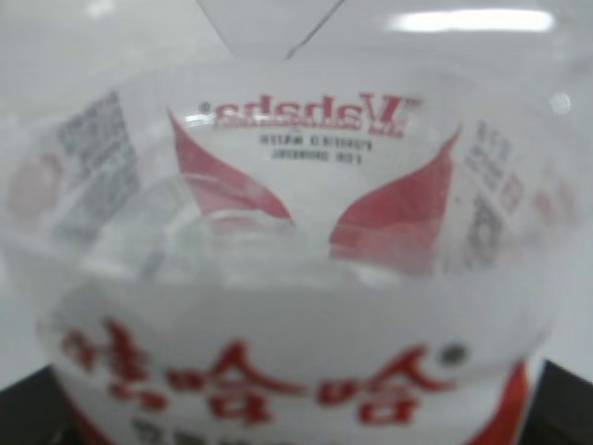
range to the spot at x=541, y=422 - 59 mm
sensor-to-spot at x=55, y=374 distance - 74 mm
the spot at x=551, y=387 depth - 70 mm
the spot at x=65, y=401 depth estimate - 66 mm
